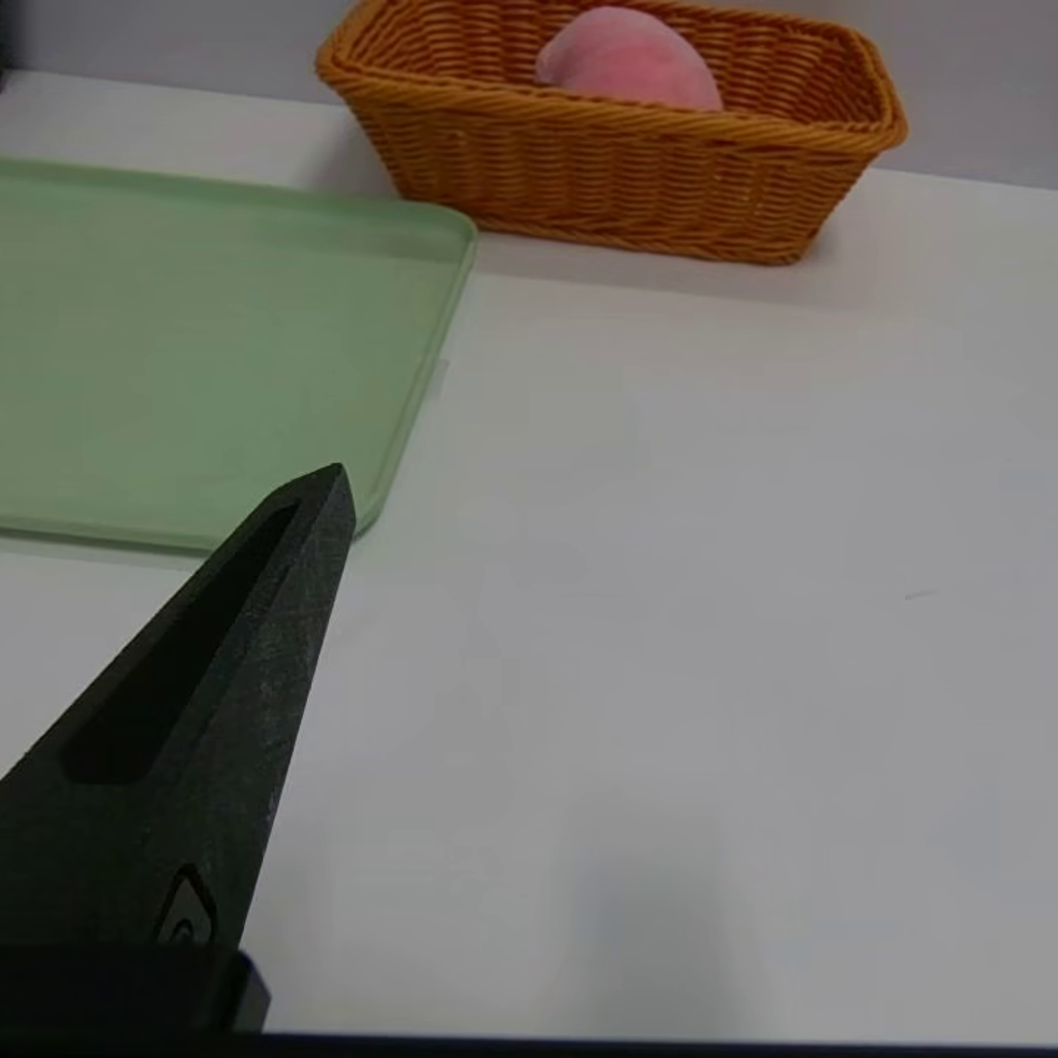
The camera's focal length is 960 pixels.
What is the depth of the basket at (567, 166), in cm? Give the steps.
True size ≈ 25.7 cm
Edge pixels: (332, 87), (879, 152)
Size in pixels = √((879 - 332)² + (152 - 87)²) = 551 px
Distance = focal length × true size / size in pixels = 960 × 25.7 / 551 = 44.8 cm
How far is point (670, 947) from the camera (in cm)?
24.5
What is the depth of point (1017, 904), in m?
0.26
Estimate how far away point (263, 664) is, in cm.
9.2
